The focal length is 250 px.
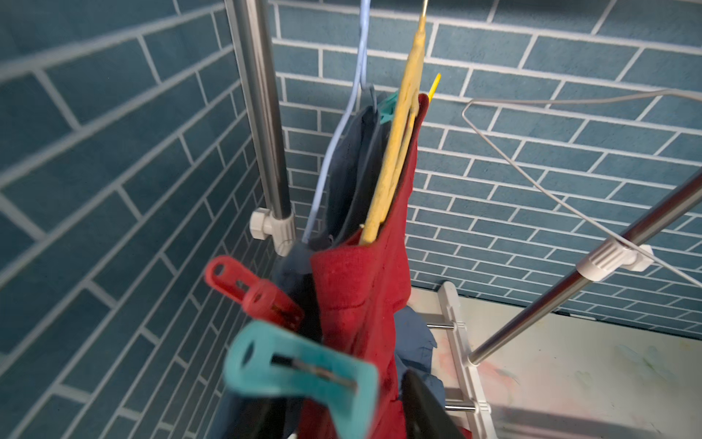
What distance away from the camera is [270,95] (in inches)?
7.17

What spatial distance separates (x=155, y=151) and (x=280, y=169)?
14.4 cm

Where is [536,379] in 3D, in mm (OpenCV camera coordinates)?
(440, 306, 556)

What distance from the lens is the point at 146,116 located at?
0.780 ft

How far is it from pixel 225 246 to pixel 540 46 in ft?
1.72

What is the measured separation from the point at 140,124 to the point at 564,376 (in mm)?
877

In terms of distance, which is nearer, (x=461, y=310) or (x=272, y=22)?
(x=272, y=22)

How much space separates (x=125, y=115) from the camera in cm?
21.9

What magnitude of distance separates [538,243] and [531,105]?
0.933ft

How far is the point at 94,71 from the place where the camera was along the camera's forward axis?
0.19 meters

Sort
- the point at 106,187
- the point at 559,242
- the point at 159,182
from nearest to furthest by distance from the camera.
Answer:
the point at 106,187 → the point at 159,182 → the point at 559,242

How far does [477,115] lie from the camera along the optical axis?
1.276 feet

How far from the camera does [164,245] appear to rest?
283 mm

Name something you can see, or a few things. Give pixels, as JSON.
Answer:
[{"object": "teal pin", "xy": [300, 381]}, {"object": "yellow hanger", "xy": [395, 152]}, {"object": "red pin", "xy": [254, 294]}]

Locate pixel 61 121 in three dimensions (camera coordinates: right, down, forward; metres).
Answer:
(-0.198, -0.076, 0.173)

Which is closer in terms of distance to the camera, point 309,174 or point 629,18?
point 629,18

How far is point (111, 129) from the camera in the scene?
8.16 inches

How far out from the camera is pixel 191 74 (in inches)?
11.35
